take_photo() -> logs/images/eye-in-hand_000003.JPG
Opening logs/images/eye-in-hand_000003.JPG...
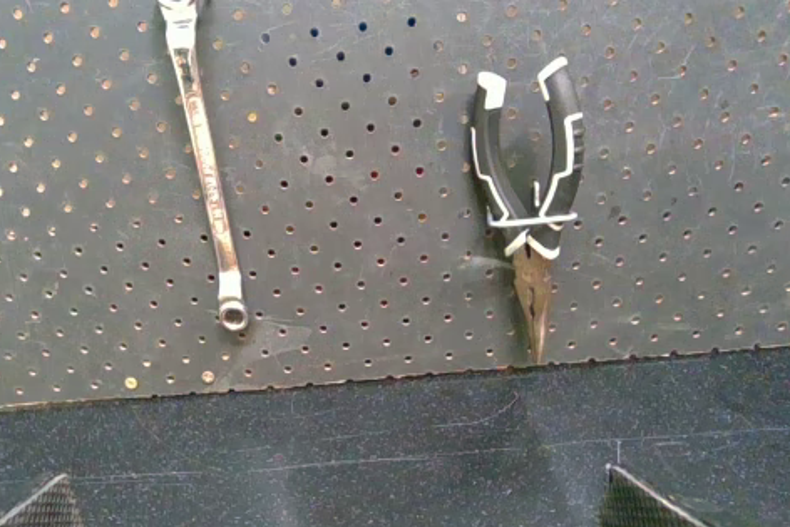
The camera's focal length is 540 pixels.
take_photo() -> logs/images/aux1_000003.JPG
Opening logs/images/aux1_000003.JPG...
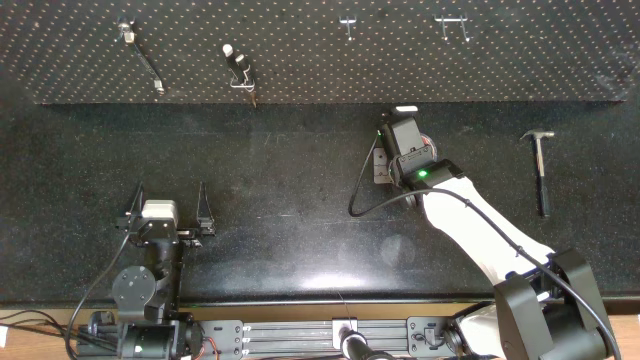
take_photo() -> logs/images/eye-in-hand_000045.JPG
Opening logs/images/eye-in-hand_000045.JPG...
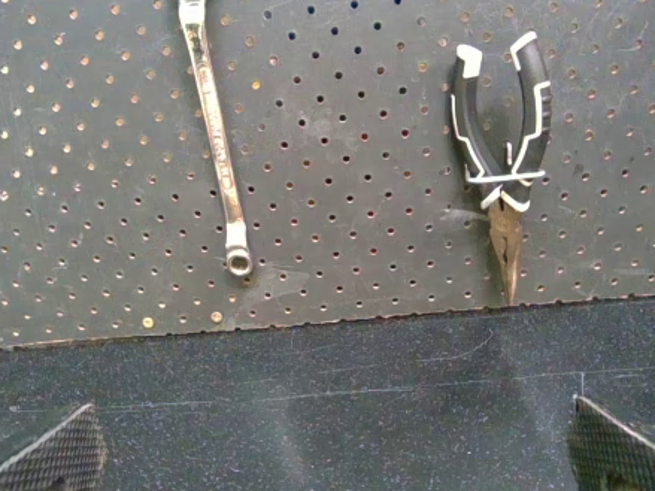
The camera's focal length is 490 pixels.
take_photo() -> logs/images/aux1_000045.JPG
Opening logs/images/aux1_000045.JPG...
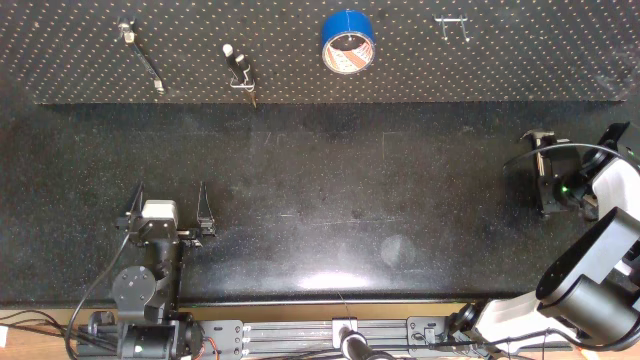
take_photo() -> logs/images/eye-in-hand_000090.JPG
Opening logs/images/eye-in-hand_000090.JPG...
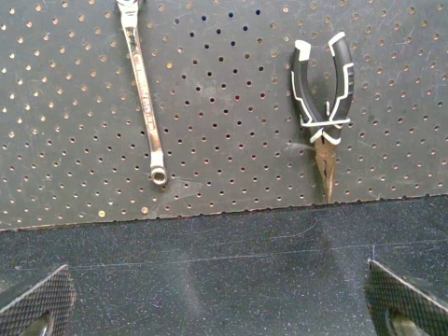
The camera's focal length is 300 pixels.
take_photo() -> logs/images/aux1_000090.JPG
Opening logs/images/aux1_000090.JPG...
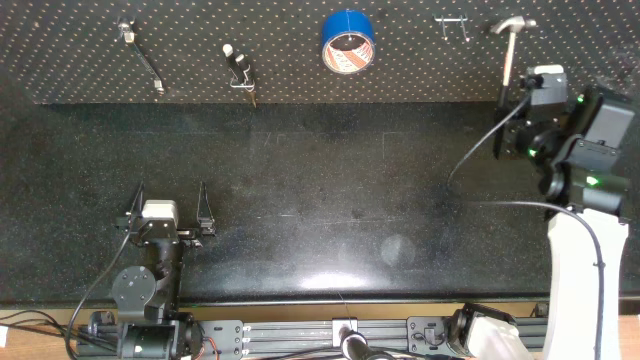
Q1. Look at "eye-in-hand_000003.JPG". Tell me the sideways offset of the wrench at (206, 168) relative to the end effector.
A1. 8.0 centimetres left

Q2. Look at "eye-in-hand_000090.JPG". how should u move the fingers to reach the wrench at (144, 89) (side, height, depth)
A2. 8.0 centimetres left, 1.2 centimetres up, 22.5 centimetres forward

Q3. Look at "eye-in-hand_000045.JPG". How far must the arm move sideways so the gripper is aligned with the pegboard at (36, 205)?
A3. 21.2 centimetres left

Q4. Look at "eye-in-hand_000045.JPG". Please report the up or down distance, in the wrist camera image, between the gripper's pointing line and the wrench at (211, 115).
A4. 1.6 centimetres up

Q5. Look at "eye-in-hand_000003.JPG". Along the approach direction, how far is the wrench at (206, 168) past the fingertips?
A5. 22.5 centimetres

